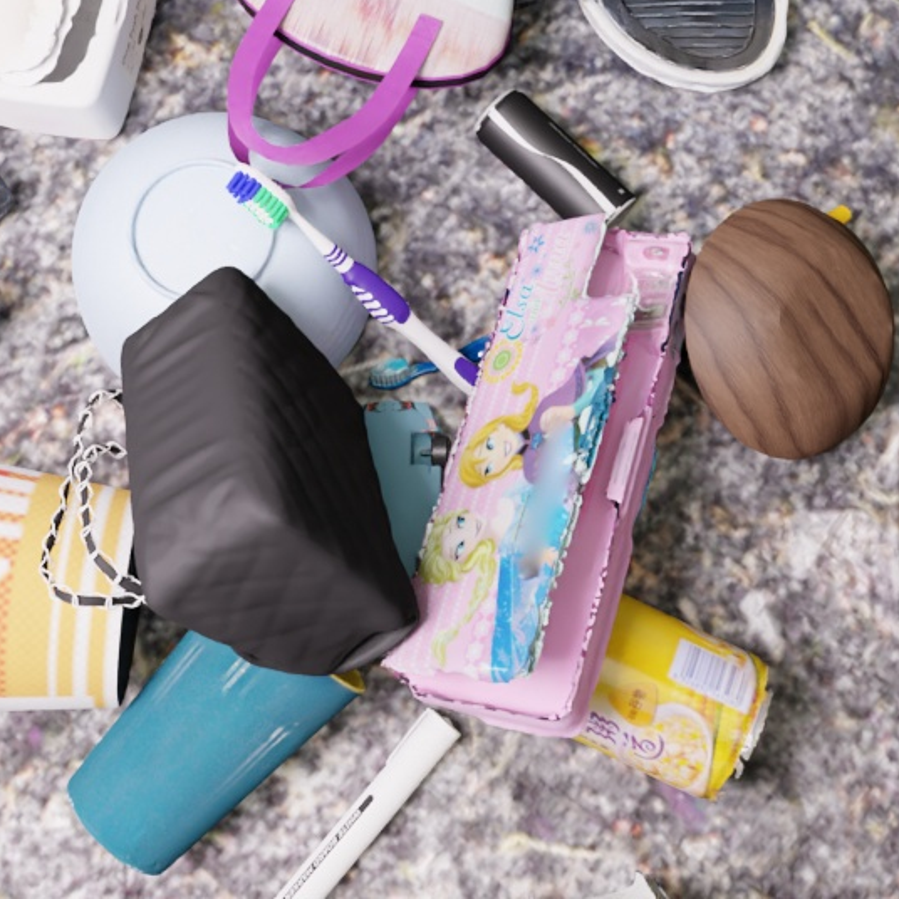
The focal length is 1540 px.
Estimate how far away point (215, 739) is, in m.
0.638
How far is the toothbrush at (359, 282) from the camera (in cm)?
69.5
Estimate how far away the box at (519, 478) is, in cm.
65.5
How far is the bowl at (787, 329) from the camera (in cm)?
68.7
